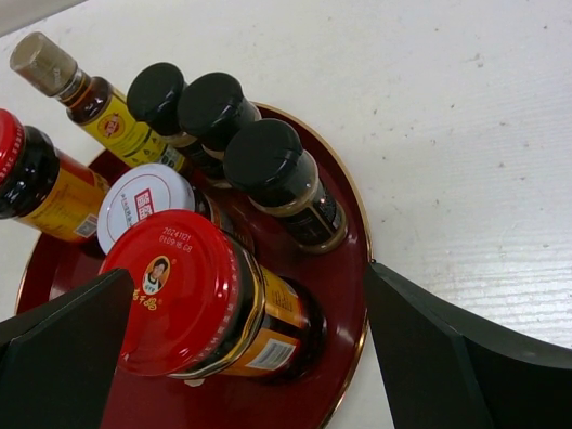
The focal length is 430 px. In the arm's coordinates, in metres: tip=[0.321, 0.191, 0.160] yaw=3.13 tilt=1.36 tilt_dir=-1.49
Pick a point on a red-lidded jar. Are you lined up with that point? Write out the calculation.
Red-lidded jar: at (211, 313)
Where the gripper would land if lowered vertically: (348, 340)
Offset right in the image ≈ -0.015 m
Offset up in the image ≈ -0.011 m (as if seen from straight overhead; perspective puts the point's pixel above the landing spot)
Image right, in the arm's axes = (cos(yaw), sin(yaw)) = (cos(3.13), sin(3.13)) = (-1.000, 0.012)
Image up, in the arm's axes = (-sin(yaw), cos(yaw)) = (-0.012, -1.000)
Move = offset right × image right + offset up × image up = -0.015 × (-1.000, 0.012) + (-0.011) × (-0.012, -1.000) = (0.015, 0.011) m
Goal = tip + move = (0.321, 0.191) + (0.015, 0.011) = (0.336, 0.202) m
Distance to move = √(0.015² + 0.011²) = 0.019 m
Lined up (within 0.02 m)? 0.019 < 0.02, so yes
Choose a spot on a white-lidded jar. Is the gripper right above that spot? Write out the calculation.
White-lidded jar: at (152, 189)
Where the gripper would land if lowered vertically: (348, 340)
Offset right in the image ≈ -0.079 m
Offset up in the image ≈ 0.075 m
Image right, in the arm's axes = (cos(yaw), sin(yaw)) = (cos(3.13), sin(3.13)) = (-1.000, 0.012)
Image up, in the arm's axes = (-sin(yaw), cos(yaw)) = (-0.012, -1.000)
Move = offset right × image right + offset up × image up = -0.079 × (-1.000, 0.012) + 0.075 × (-0.012, -1.000) = (0.078, -0.076) m
Goal = tip + move = (0.321, 0.191) + (0.078, -0.076) = (0.399, 0.115) m
Distance to move = √(0.078² + (-0.076)²) = 0.109 m
Lined up (within 0.02 m)? 0.109 ≥ 0.02, so no
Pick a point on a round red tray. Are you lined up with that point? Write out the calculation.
Round red tray: at (229, 427)
Where the gripper would land if lowered vertically: (348, 340)
Offset right in the image ≈ -0.084 m
Offset up in the image ≈ -0.045 m
Image right, in the arm's axes = (cos(yaw), sin(yaw)) = (cos(3.13), sin(3.13)) = (-1.000, 0.012)
Image up, in the arm's axes = (-sin(yaw), cos(yaw)) = (-0.012, -1.000)
Move = offset right × image right + offset up × image up = -0.084 × (-1.000, 0.012) + (-0.045) × (-0.012, -1.000) = (0.085, 0.044) m
Goal = tip + move = (0.321, 0.191) + (0.085, 0.044) = (0.406, 0.235) m
Distance to move = √(0.085² + 0.044²) = 0.096 m
Lined up (within 0.02 m)? 0.096 ≥ 0.02, so no
